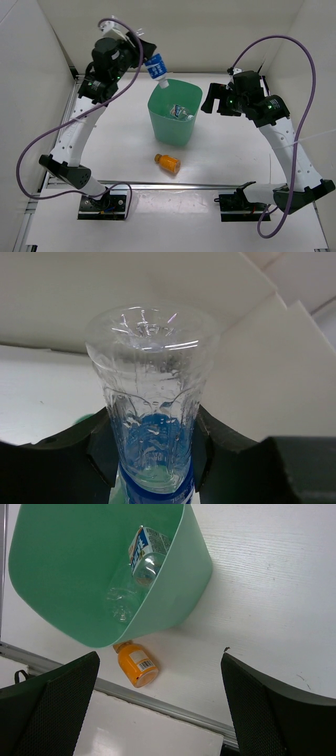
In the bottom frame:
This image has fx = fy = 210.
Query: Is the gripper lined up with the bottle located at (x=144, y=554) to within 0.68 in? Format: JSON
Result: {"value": false}
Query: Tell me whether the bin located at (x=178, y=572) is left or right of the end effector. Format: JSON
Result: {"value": "right"}
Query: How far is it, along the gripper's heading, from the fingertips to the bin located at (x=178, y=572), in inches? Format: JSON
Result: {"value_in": 4.9}
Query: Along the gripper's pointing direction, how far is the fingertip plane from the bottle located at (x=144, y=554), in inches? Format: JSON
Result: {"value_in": 7.6}
